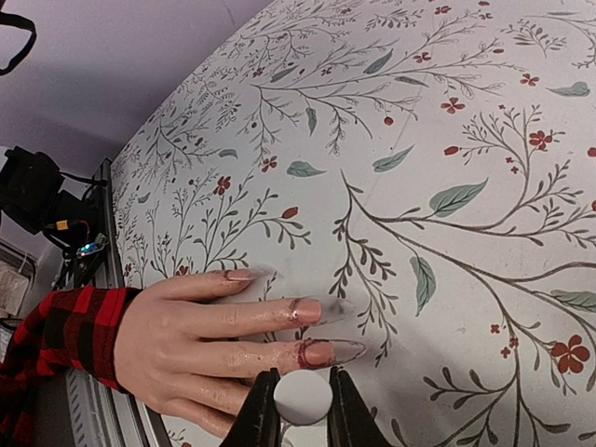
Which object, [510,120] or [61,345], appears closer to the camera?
[510,120]

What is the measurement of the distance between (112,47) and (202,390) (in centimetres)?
57.4

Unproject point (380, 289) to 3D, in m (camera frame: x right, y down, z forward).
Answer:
(0.037, 0.031, 0.139)

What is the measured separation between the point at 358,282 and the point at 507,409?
88mm

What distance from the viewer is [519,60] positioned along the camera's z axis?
0.154 metres

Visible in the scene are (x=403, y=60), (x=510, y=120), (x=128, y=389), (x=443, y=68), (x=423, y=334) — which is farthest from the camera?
(x=403, y=60)

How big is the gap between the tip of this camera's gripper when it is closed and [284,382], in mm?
15

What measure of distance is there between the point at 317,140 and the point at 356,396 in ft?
0.568

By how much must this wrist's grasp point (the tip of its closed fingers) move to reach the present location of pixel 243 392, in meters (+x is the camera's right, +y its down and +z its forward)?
(-0.027, 0.027, 0.037)

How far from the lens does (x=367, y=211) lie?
164 mm

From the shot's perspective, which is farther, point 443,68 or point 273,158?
point 273,158

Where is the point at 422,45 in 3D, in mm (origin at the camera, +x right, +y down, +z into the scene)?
(96, -138, 209)

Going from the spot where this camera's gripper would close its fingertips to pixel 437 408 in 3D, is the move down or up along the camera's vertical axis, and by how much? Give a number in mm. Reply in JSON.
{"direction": "down", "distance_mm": 20}

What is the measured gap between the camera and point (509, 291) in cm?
10.7

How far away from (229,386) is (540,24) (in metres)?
0.309

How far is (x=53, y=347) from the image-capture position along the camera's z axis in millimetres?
196

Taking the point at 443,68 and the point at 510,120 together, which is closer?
the point at 510,120

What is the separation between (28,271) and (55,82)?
39.7 cm

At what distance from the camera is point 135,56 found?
473mm

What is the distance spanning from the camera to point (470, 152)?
146 mm

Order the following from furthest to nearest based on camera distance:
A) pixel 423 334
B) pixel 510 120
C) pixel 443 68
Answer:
pixel 443 68 → pixel 510 120 → pixel 423 334

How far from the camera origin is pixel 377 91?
207 mm

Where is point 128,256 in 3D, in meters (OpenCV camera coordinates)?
(-0.169, 0.035, 0.283)

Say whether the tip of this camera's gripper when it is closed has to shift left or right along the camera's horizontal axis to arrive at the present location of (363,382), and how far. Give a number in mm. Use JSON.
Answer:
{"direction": "right", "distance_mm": 26}

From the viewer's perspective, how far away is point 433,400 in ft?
0.335

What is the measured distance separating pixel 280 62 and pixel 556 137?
27.9 centimetres

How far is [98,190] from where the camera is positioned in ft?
1.427
